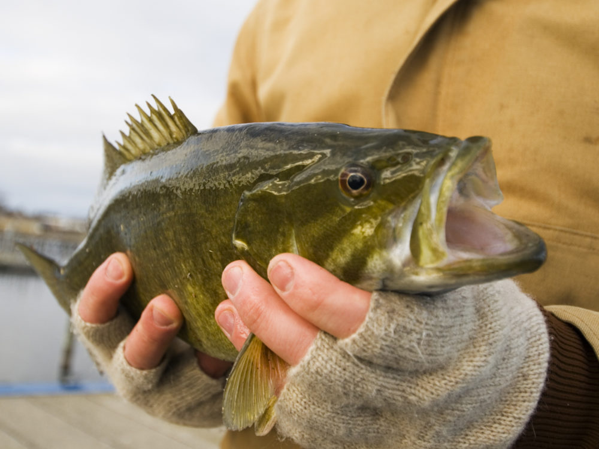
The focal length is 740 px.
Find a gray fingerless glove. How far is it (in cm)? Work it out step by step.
Location: (158, 382)
Edge pixels: (72, 322), (221, 419)
Span in the image = √((221 - 72)² + (419 - 322)²) = 178 px
Physical span ≈ 12.7 cm
Depth = focal length · physical span / span in the image = 740 · 12.7 / 178 = 52.8 cm
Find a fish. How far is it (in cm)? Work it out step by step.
Location: (289, 211)
Edge pixels: (20, 246), (534, 232)
Span in the image = √((534 - 20)² + (246 - 232)²) = 514 px
Physical span ≈ 27.1 cm
Depth = focal length · physical span / span in the image = 740 · 27.1 / 514 = 39.0 cm
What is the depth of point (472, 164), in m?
0.338
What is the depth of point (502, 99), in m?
0.456
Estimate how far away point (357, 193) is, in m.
0.358
